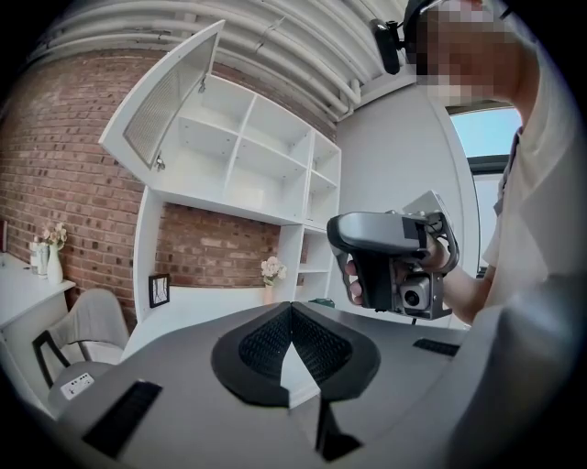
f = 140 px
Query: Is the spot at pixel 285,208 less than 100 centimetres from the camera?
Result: Yes.
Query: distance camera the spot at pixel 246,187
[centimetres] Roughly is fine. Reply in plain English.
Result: Measured from the camera, the spot at pixel 246,187 is 78 centimetres away.
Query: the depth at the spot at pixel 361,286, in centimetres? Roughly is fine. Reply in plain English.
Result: The spot at pixel 361,286 lies at roughly 12 centimetres from the camera.
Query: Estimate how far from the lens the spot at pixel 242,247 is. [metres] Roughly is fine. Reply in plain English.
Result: The camera sees the spot at pixel 242,247 at a depth of 0.85 metres.
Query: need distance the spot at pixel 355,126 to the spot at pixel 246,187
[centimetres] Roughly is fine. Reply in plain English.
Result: The spot at pixel 246,187 lies at a distance from the spot at pixel 355,126 of about 140 centimetres.
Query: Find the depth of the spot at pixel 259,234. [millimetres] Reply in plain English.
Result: Along the camera's viewing axis, the spot at pixel 259,234 is 918 millimetres out.
